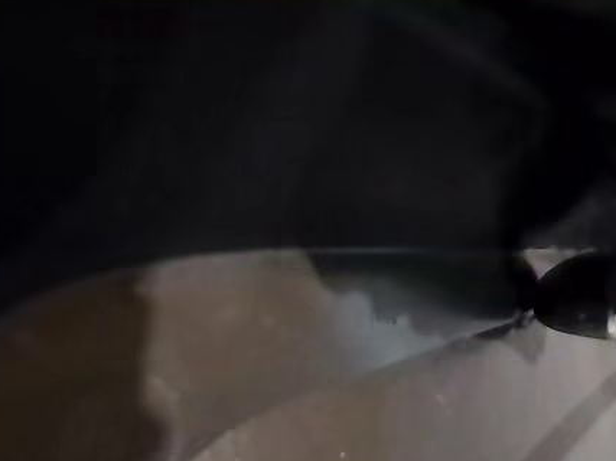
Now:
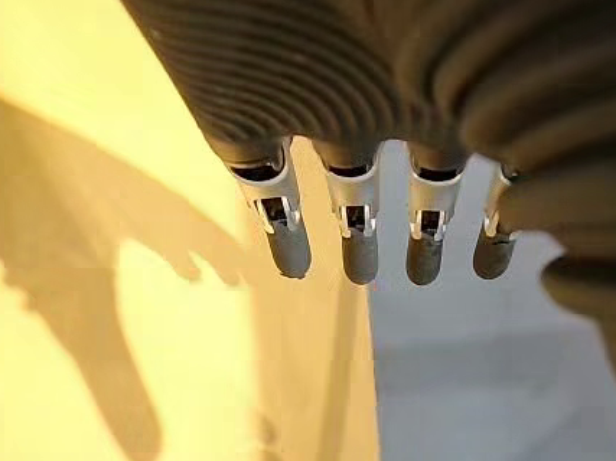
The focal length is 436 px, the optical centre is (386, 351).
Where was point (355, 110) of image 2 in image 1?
moved
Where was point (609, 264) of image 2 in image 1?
on the gripper
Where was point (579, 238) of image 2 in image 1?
on the gripper
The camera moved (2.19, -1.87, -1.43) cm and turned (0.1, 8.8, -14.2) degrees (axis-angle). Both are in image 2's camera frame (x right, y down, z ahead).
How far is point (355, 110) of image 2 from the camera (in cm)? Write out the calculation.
Match in image 1: it moved, so can't triangulate
Estimated depth: about 7.6 cm
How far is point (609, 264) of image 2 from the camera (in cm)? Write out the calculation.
Match in image 1: it moves with the camera, so can't triangulate
Estimated depth: about 6.0 cm
